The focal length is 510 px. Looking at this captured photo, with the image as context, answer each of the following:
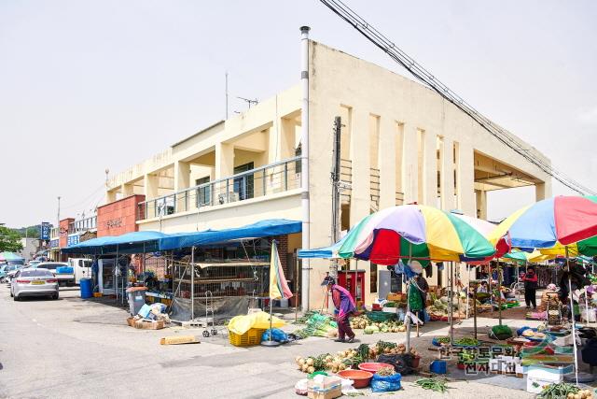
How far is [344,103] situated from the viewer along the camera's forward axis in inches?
787

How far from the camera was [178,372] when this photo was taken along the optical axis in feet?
31.1

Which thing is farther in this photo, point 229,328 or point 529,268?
point 529,268

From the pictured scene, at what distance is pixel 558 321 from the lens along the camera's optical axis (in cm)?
1576

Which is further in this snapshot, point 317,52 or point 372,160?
point 372,160

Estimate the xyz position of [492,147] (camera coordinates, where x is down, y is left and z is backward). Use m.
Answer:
(-2.97, -11.06, -29.08)

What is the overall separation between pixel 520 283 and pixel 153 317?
23.0 meters

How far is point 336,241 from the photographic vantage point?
17.5 metres

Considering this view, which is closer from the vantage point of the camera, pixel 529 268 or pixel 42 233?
pixel 529 268

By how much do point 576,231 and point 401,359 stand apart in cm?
371

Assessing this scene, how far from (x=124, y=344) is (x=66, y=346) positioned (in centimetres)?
132

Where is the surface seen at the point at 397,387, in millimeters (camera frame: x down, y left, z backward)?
(3015, -1597, -8219)

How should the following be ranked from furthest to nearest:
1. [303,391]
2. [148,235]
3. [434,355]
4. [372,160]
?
[372,160] → [148,235] → [434,355] → [303,391]

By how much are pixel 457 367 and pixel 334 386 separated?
3.21 meters

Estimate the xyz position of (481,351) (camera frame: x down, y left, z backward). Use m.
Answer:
(2.94, -3.55, -9.89)

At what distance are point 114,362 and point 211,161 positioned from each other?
2083 centimetres

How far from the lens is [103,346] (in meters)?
12.3

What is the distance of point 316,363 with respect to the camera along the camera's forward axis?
9453mm

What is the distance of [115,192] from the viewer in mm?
43750

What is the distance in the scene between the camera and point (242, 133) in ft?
75.8

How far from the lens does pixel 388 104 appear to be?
71.8ft

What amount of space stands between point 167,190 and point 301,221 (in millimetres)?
23277

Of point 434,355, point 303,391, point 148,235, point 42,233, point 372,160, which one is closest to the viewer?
point 303,391
